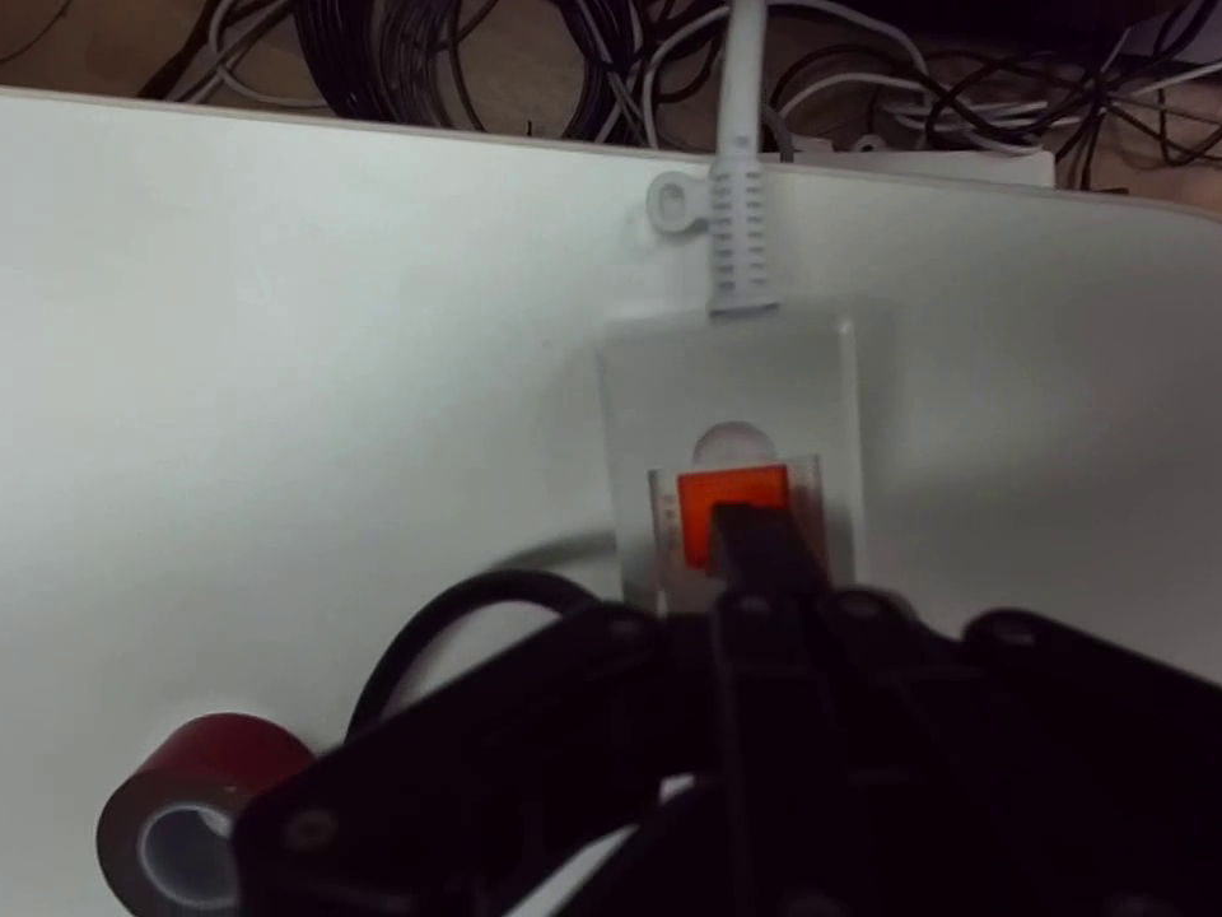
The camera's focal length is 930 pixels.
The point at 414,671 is 0.0 in above the tabletop.
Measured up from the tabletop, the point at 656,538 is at 0.9 in.
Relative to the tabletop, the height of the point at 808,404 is 0.8 in.
